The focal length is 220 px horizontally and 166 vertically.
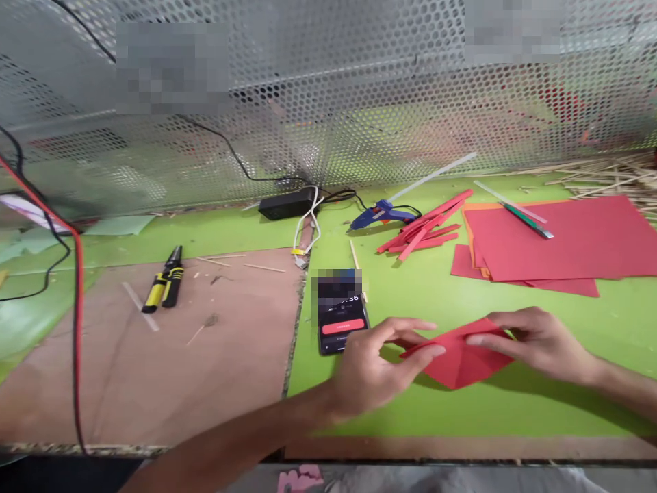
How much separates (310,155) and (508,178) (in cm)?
231.0

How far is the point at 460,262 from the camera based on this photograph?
34.7 centimetres

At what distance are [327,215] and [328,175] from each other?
2.30 metres

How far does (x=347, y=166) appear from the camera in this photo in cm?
236.0

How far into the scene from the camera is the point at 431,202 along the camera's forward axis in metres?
0.46

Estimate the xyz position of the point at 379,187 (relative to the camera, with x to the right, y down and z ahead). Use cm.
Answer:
(12.9, -19.5, 53.0)

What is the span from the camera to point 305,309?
0.39 meters

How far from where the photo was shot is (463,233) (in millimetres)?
382

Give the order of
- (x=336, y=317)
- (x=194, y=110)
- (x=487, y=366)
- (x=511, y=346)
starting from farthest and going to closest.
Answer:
(x=194, y=110) > (x=336, y=317) > (x=487, y=366) > (x=511, y=346)

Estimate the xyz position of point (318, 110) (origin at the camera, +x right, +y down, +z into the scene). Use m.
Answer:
(-0.073, -1.496, 1.872)

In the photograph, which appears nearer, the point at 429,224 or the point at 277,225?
the point at 429,224

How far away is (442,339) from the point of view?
205 millimetres

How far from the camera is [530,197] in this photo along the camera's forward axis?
388 mm

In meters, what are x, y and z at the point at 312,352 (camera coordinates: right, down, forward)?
(-0.022, 0.208, 0.330)

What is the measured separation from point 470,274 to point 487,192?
10.80 inches

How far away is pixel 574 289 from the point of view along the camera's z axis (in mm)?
264

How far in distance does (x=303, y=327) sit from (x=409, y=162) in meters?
2.36

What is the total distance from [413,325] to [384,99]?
2.18m

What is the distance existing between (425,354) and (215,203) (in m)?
0.73

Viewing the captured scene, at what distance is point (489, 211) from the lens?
0.40 metres

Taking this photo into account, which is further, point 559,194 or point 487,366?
point 559,194

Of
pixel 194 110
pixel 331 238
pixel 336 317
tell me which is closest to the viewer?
pixel 336 317

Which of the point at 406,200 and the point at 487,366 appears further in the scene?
the point at 406,200
